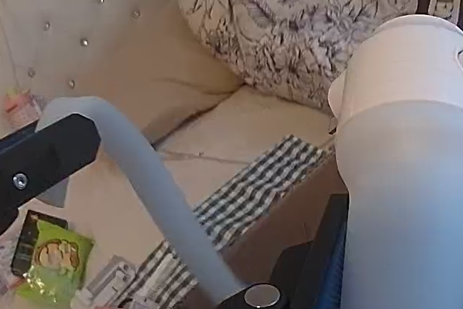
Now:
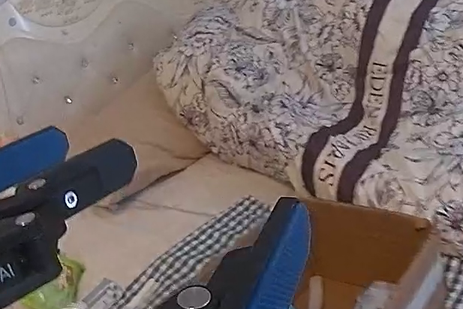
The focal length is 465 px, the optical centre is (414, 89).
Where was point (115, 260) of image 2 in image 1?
[129, 231]
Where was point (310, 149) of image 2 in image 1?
hidden
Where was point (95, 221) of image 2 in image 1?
[110, 180]
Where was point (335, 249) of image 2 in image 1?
hidden
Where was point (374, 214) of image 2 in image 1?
out of view
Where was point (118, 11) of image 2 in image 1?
out of view
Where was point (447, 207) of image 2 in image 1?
out of view
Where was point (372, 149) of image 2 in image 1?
hidden
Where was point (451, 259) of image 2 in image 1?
out of view
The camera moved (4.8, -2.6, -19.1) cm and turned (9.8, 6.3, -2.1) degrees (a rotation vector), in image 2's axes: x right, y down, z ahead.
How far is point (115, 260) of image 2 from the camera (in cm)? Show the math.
Match in image 1: (129, 231)
Lens distortion: too large to triangulate
Estimated depth ≈ 67.6 cm
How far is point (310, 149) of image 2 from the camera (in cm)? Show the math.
Match in image 1: hidden, so can't triangulate
Estimated depth ≈ 80.7 cm
